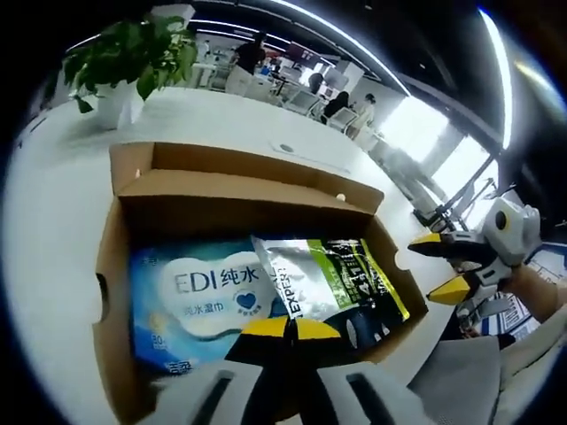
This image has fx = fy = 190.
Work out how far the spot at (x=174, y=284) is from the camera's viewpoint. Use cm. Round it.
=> 13 cm.
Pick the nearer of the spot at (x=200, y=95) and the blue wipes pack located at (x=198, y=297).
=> The blue wipes pack located at (x=198, y=297).
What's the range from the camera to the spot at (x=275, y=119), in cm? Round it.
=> 65 cm.
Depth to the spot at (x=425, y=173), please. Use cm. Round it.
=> 340 cm.
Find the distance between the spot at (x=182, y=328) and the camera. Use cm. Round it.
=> 11 cm.
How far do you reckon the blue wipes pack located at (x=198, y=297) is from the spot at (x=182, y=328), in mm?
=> 30 mm.
